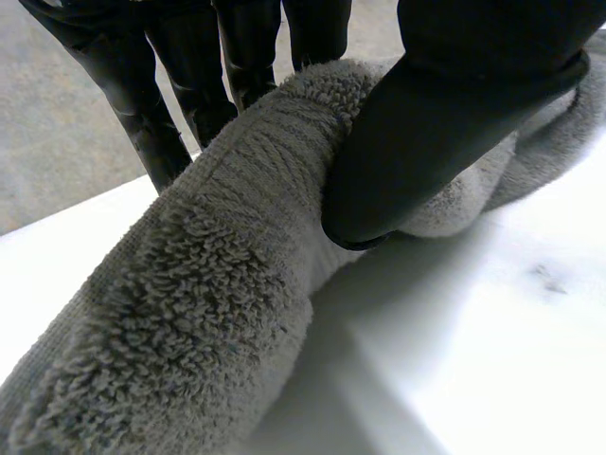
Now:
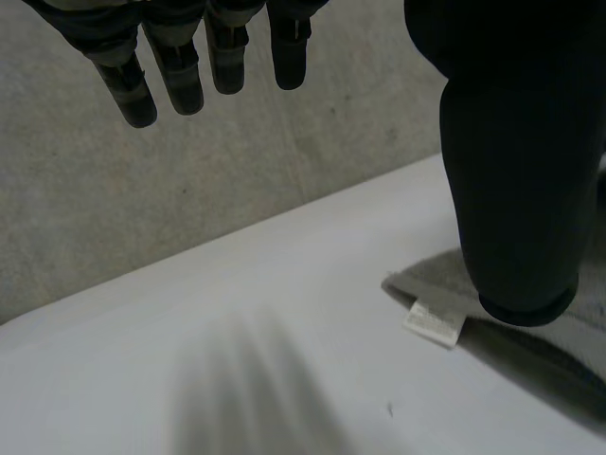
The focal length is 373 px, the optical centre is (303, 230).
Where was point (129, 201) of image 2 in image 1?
[78, 132]
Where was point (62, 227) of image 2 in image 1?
[16, 159]
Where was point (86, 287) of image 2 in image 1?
[49, 214]
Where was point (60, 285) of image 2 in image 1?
[23, 213]
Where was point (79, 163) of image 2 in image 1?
[22, 95]
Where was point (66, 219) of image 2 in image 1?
[19, 150]
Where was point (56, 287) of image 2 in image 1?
[20, 215]
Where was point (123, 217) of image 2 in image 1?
[75, 147]
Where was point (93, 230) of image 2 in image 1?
[47, 161]
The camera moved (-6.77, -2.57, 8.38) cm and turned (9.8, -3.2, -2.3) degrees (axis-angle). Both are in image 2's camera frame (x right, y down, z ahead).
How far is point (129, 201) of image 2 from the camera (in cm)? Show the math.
Same point in image 1: (78, 132)
Lens distortion: small
Without the rotation = (78, 132) rotated by (-9.8, 3.2, 2.3) degrees = (114, 192)
Disparity in x = 114 - 129 = -15 px
Pixels from centre = 114 - 303 = -189 px
Depth = (focal length * move right - pixels from centre * move ahead) / disparity = (373 * (-6.77) - (-189) * 8.38) / (-15) = (-2525.21 - (-1583.82)) / (-15) = -941.39 / (-15) = 62.8 cm
